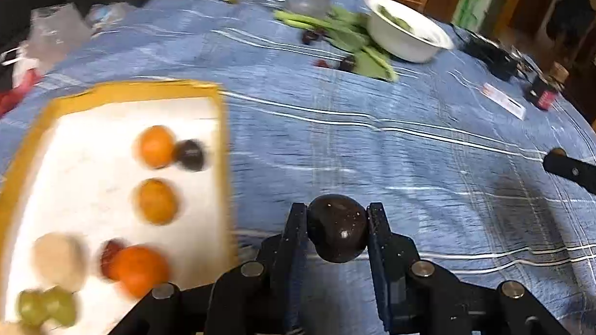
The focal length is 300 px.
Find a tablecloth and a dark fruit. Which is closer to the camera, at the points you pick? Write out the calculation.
Tablecloth: at (387, 137), depth ≈ 30.1 cm
Dark fruit: at (337, 228), depth ≈ 11.0 cm
Depths: 11.0 < 30.1
Answer: dark fruit
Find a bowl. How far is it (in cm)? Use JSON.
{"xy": [407, 33], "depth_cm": 38.1}
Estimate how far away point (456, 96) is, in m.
0.404
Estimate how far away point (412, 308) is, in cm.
6.4
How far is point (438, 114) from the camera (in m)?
0.355
